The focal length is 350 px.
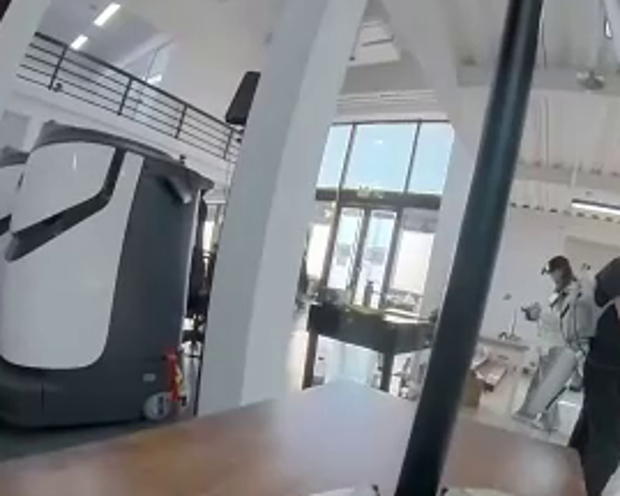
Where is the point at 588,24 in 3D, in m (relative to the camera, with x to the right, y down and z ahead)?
(1.581, -1.523, 1.615)

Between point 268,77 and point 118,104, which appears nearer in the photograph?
point 268,77

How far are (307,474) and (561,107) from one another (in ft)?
11.217

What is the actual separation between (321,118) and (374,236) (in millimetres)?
5514

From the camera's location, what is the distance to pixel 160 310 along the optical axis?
1.385 m

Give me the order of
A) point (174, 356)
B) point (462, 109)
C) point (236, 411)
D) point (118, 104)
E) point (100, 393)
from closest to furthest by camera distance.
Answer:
point (236, 411) → point (100, 393) → point (174, 356) → point (462, 109) → point (118, 104)

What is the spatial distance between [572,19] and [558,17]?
8.8cm

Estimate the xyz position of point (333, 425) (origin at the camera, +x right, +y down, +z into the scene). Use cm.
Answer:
(3.1, 32.7, 59.6)

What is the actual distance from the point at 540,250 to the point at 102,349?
5.204 m

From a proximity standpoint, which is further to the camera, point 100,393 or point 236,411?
point 100,393

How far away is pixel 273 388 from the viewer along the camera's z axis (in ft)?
4.122

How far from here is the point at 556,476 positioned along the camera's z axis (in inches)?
16.00

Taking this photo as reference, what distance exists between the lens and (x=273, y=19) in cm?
595.3

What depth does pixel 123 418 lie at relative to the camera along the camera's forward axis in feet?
4.121

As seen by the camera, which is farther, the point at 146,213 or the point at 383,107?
the point at 383,107

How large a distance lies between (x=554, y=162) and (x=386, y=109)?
147.27 inches

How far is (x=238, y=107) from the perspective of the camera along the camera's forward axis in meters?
1.948

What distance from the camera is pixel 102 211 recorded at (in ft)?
4.027

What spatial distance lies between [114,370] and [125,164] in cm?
73.1

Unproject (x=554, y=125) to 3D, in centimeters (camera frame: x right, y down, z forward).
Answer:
(225.0, -131.1, 283.3)

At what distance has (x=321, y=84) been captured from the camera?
1.300 m

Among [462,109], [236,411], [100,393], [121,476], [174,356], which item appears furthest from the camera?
[462,109]

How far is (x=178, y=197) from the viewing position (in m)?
1.414
